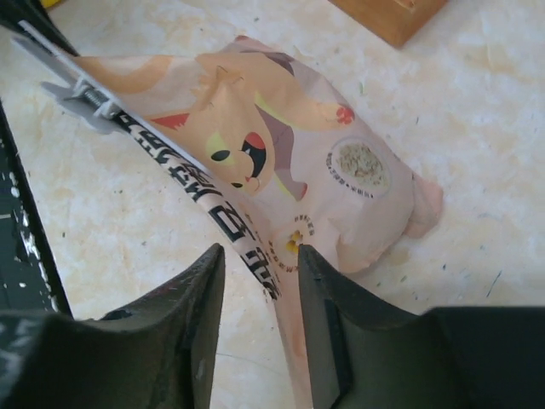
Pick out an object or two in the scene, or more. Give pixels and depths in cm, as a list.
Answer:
- pouch (324,170): 22.5 cm

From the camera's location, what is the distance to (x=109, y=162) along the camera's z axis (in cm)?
33.0

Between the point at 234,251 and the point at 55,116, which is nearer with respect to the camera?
the point at 234,251

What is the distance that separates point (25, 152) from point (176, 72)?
0.758 feet

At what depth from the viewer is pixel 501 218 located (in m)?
0.275

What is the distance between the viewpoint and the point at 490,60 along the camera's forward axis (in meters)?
0.310

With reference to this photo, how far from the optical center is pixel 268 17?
13.77 inches

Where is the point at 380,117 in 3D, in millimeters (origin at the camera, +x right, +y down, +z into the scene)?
(100, -84, 309)

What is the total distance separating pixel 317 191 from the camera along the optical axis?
222 millimetres

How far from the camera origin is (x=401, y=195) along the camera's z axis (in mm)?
243

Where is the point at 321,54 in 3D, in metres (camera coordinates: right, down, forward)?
(0.049, -0.152, 0.332)

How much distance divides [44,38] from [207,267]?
20.6 cm

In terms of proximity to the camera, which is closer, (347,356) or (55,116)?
(347,356)

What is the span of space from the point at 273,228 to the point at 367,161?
0.266 feet

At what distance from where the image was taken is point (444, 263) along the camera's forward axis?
0.272 m

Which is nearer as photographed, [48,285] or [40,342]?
[40,342]

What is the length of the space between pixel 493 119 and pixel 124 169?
0.347m

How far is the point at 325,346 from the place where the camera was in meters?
0.085
